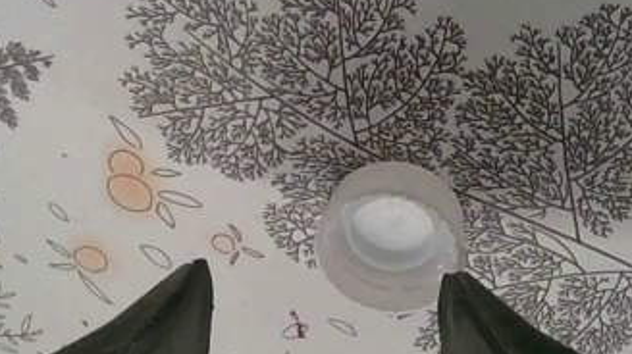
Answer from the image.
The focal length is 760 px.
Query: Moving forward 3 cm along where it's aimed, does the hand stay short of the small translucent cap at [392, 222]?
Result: No
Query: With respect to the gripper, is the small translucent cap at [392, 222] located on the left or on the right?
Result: Right
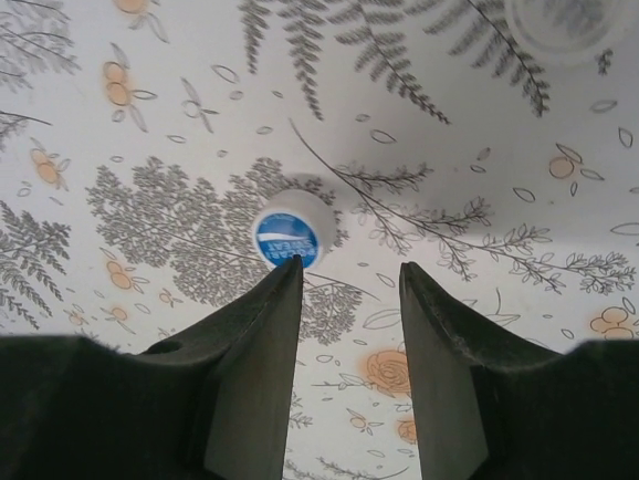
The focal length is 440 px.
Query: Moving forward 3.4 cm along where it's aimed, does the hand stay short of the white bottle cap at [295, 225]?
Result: No
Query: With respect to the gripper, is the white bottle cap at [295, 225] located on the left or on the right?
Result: Left
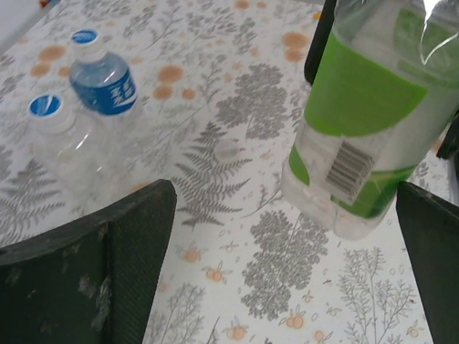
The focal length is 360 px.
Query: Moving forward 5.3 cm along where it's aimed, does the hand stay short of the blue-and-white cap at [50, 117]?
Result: Yes
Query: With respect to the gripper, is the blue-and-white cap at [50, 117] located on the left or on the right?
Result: Left
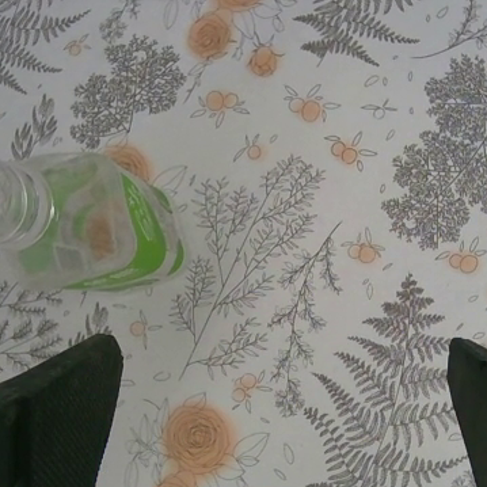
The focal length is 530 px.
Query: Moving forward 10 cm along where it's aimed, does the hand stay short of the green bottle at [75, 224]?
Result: No
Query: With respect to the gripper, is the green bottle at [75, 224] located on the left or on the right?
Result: Left
